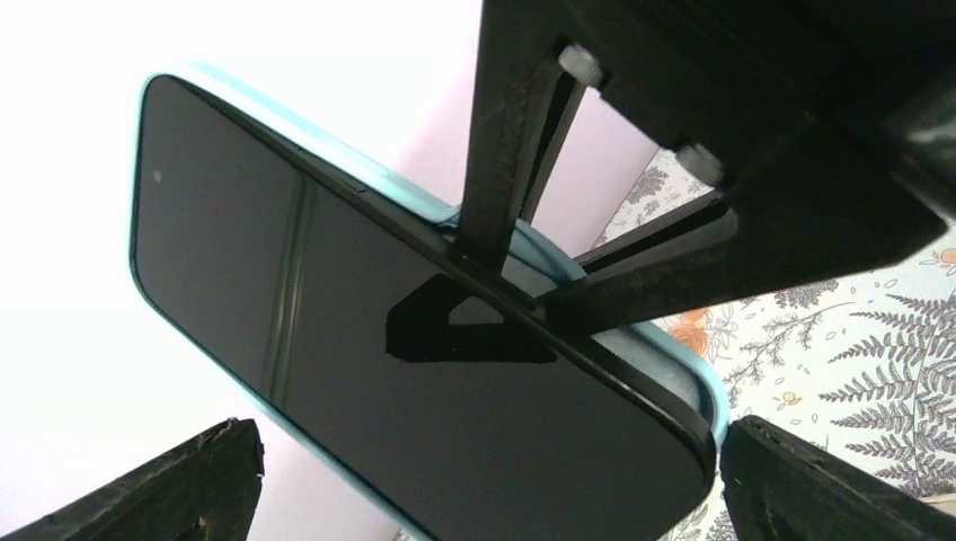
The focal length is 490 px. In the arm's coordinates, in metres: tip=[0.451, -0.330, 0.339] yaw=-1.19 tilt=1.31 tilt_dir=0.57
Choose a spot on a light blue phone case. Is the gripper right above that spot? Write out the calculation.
Light blue phone case: pixel (539, 267)
Going straight down, the gripper lands at: (511, 461)
Offset right in the picture ≈ 0.021 m
Offset up in the picture ≈ 0.026 m
Picture right, in the arm's axes = (cos(yaw), sin(yaw)) = (cos(-1.19), sin(-1.19)) = (0.372, -0.928)
Picture up, in the arm's axes = (-sin(yaw), cos(yaw)) = (0.928, 0.372)
Move = offset right × picture right + offset up × picture up = 0.021 × (0.372, -0.928) + 0.026 × (0.928, 0.372) = (0.032, -0.010) m
Target = tip + move = (0.451, -0.330) + (0.032, -0.010) = (0.483, -0.340) m
Length of the move = √(0.032² + (-0.010)²) = 0.034 m
Lined up (within 0.02 m)? 0.034 ≥ 0.02, so no
